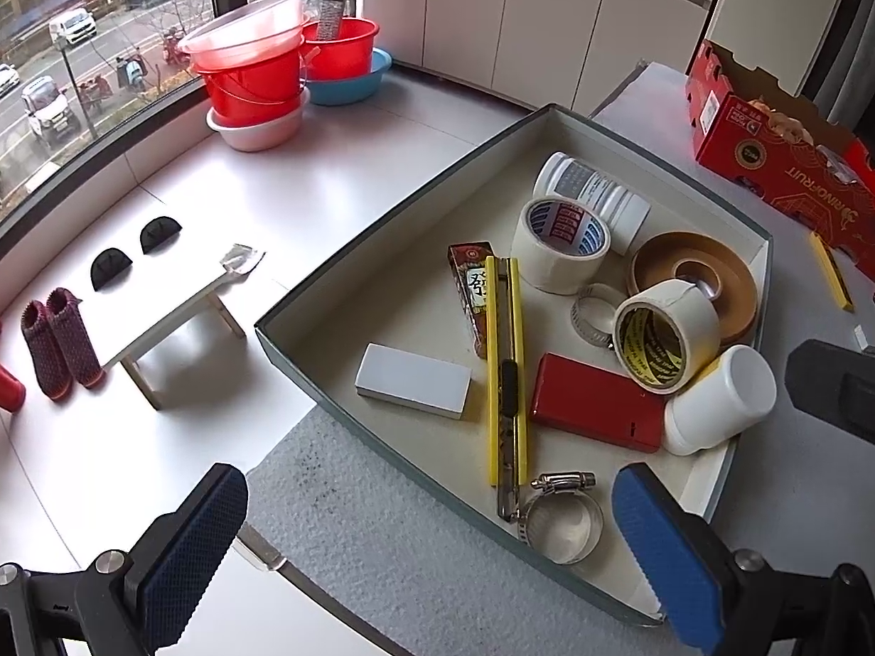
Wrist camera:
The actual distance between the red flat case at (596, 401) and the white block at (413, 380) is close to 8.6 cm.
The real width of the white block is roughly 2.4 cm.
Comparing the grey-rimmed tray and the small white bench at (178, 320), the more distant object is the small white bench.
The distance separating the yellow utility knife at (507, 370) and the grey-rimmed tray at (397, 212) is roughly 9.9 cm.
